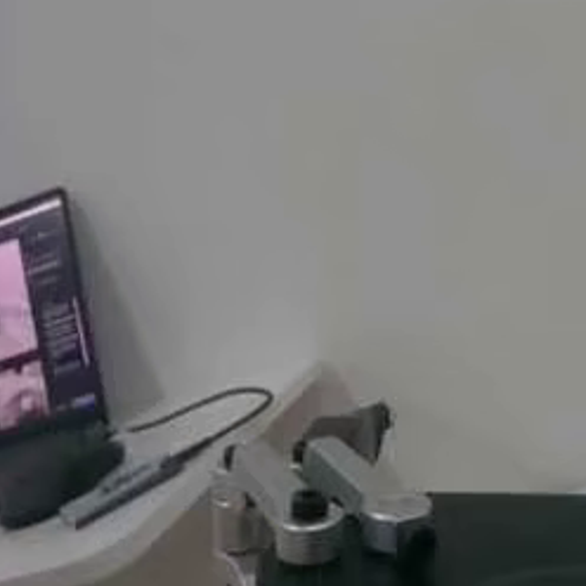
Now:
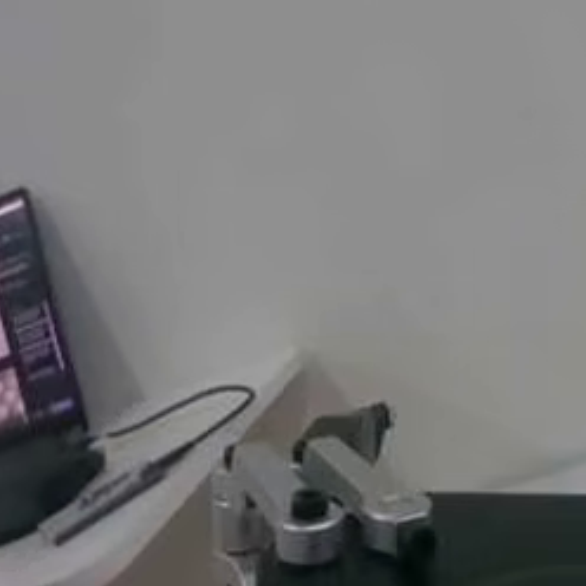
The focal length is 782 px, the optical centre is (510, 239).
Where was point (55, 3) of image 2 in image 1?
[105, 13]
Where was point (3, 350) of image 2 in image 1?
[31, 344]
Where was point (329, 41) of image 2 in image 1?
[364, 61]
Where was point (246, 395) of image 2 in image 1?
[265, 397]
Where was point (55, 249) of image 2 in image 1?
[88, 248]
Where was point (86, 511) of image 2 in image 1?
[106, 498]
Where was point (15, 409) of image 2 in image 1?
[39, 402]
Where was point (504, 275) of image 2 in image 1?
[521, 295]
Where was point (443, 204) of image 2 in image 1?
[464, 223]
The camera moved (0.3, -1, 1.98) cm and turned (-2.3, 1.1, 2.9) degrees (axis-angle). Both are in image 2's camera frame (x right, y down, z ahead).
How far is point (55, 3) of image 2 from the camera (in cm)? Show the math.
Same point in image 1: (105, 13)
Lens distortion: small
Corrected for the turn = (105, 13) rotated by (2.3, -1.1, -2.9) degrees = (69, -2)
Disparity in x = 69 - 55 = 14 px
Pixels from centre = 69 - 510 = -441 px
Depth = (focal length * move right - pixels from centre * move ahead) / disparity = (782 * 0.3 - (-441) * 1.98) / 14 = (234.6 - (-873.18)) / 14 = 1107.78 / 14 = 79.1 cm
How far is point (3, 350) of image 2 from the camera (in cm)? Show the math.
Same point in image 1: (31, 344)
Lens distortion: too large to triangulate
Depth ≈ 81.4 cm
